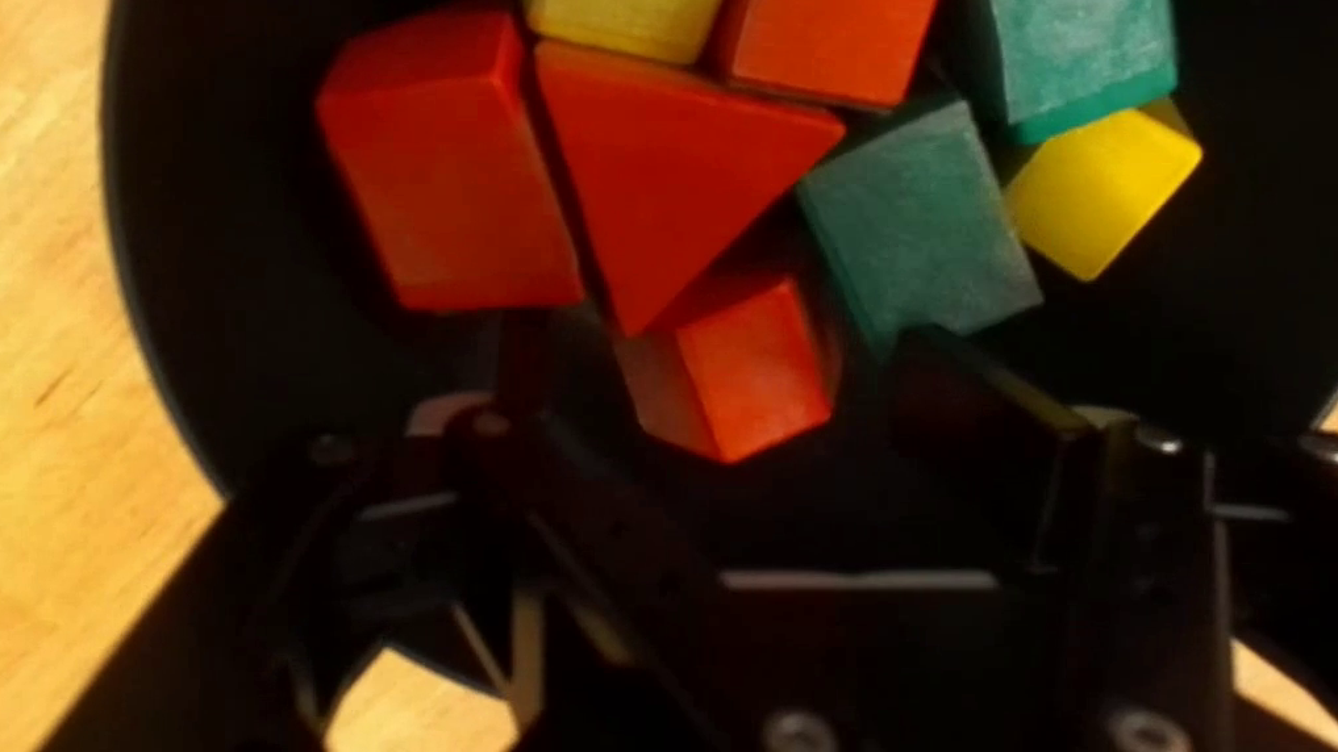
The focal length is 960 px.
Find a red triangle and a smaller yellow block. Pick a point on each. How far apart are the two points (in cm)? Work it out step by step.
Red triangle: pixel (674, 167), depth ≈ 13.5 cm
Smaller yellow block: pixel (1101, 188), depth ≈ 14.7 cm
Offset across the image ≈ 6.7 cm
Depth offset = 14.7 - 13.5 = 1.2 cm
Distance = √(offset across the image² + depth offset²) = √(6.7² + 1.2²) = 6.8 cm
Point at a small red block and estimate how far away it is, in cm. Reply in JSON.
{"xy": [753, 372], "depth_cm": 15.1}
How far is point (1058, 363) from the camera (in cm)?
16.1
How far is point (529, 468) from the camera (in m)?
0.112
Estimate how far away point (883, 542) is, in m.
0.160
